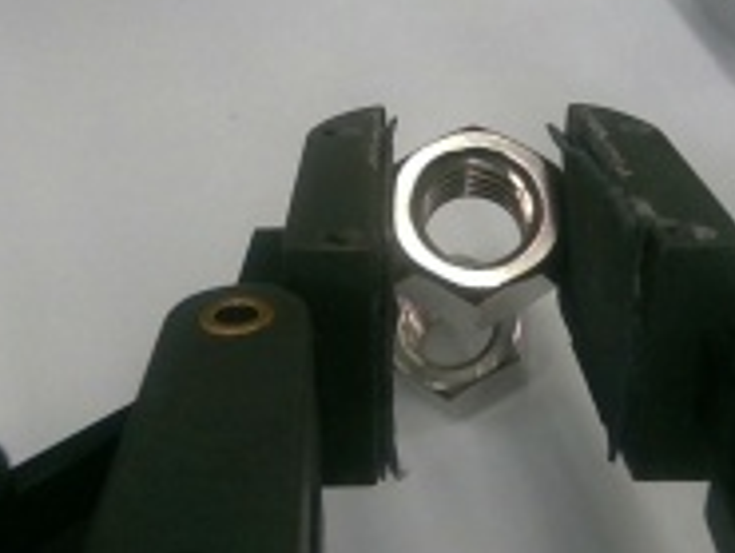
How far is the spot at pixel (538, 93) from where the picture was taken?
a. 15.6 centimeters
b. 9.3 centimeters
a
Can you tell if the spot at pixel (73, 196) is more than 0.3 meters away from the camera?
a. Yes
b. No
b
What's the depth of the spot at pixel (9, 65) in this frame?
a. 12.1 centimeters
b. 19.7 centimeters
b
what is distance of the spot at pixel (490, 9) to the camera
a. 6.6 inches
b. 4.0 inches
a
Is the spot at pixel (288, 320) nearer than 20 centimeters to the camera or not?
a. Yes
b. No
a
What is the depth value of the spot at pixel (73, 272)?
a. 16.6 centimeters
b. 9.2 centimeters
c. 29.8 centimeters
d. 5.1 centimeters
a
